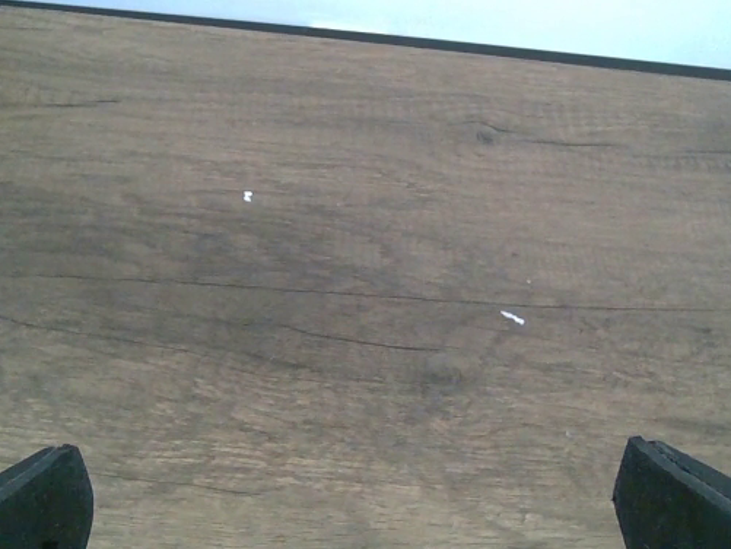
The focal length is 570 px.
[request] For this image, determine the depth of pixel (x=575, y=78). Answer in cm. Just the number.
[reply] 46.3
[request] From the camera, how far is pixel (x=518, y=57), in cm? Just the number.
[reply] 47.6
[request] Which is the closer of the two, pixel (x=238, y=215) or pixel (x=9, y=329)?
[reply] pixel (x=9, y=329)
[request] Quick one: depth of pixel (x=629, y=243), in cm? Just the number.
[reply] 38.5
